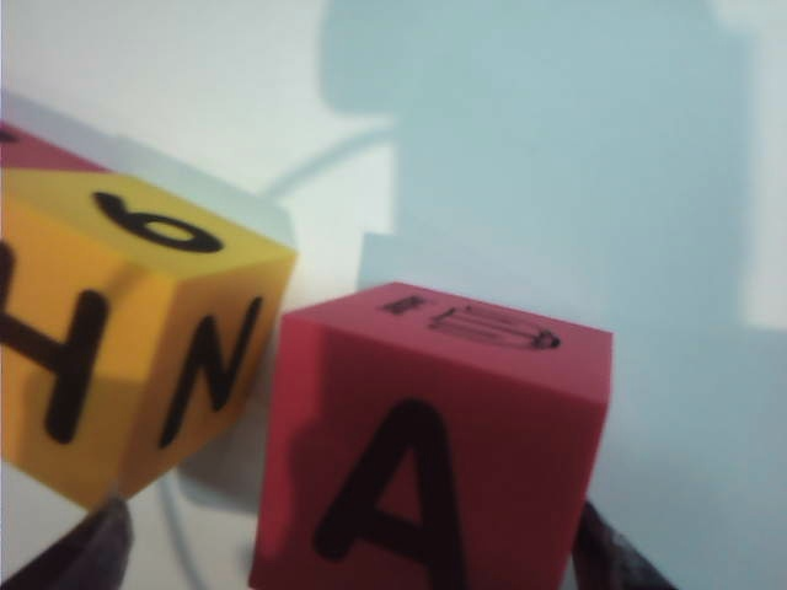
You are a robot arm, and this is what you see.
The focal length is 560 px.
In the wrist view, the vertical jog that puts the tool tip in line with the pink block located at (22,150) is 42 millimeters up.
